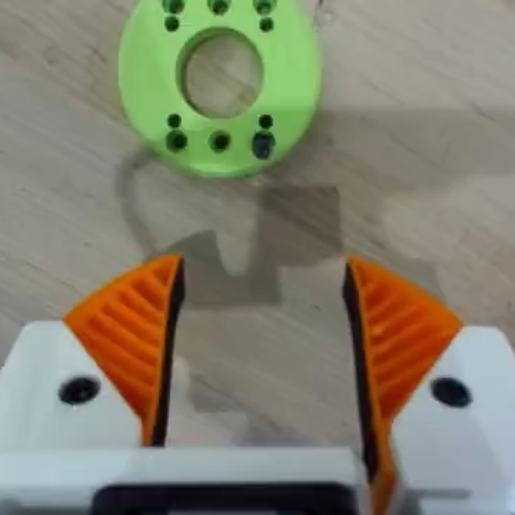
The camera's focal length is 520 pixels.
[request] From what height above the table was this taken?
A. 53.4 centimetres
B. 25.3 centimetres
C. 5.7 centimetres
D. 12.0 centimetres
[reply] B.
